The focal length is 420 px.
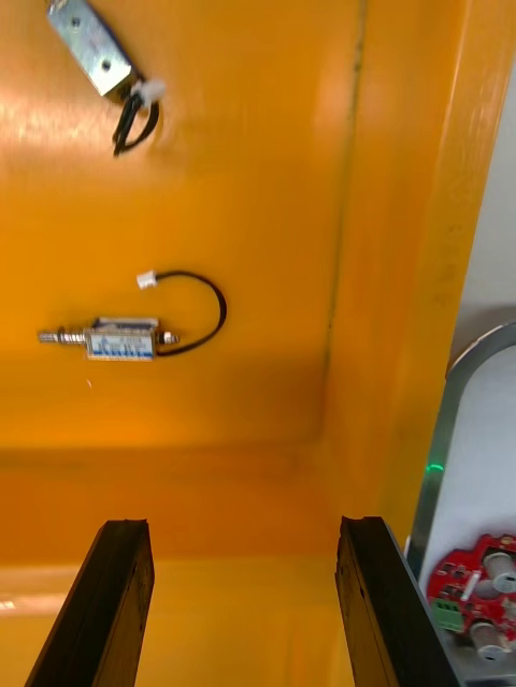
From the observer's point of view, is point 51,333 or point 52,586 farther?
point 51,333

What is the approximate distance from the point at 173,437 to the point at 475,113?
0.598 ft

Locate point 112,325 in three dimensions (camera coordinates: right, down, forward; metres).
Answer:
(-0.060, -0.003, 0.187)

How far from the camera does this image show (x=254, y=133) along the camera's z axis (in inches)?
6.51

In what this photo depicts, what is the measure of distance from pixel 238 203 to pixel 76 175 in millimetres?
65

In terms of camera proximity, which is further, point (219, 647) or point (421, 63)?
point (219, 647)

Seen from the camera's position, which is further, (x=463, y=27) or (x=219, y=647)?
(x=219, y=647)

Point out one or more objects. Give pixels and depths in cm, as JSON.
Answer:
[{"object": "yellow bin", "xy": [269, 193], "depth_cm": 17.4}]

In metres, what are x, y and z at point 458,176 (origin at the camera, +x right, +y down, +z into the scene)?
(0.057, -0.042, 0.113)

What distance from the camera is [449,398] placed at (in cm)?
18.8

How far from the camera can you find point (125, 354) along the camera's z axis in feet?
0.603

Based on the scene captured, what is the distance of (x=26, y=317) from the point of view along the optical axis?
18.7cm

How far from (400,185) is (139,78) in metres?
0.100

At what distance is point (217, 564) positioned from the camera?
0.530 ft

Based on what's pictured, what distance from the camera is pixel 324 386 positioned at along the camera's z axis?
0.210 metres

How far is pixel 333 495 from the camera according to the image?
0.191m

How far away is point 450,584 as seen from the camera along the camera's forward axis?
0.264 metres

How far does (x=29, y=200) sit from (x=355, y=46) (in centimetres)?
14.0
